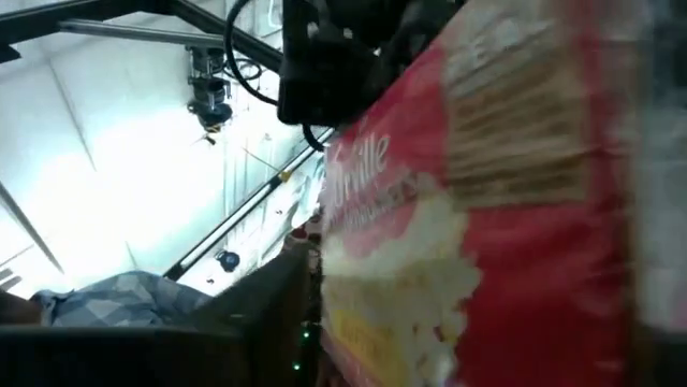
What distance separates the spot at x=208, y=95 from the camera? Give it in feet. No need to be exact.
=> 8
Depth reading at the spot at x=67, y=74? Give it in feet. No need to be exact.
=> 5
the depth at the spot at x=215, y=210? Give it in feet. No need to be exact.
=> 10
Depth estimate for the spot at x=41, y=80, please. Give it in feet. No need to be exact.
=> 5
